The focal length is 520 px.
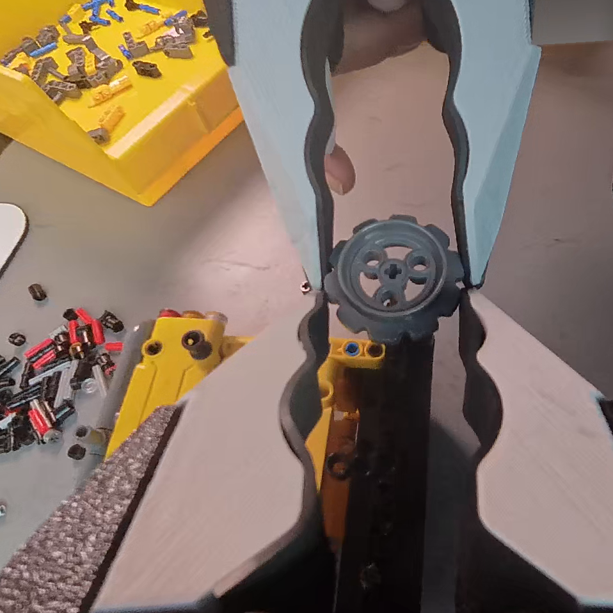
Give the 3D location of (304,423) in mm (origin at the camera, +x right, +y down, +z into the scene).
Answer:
(1, 24, 103)

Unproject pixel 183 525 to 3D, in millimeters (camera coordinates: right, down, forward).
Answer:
(-16, 31, 74)

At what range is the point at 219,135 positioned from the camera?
1.288ft

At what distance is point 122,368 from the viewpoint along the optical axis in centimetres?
18.7

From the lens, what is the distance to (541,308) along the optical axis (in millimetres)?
252

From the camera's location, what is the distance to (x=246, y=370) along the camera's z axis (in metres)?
0.11

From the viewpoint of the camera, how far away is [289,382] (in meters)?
0.10

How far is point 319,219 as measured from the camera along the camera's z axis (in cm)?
14.8

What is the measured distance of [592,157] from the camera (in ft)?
0.97

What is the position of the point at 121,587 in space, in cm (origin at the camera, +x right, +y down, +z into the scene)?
(-2.2, 3.5, 6.7)

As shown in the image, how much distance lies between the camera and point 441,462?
22.4cm

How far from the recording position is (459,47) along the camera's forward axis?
0.14 metres
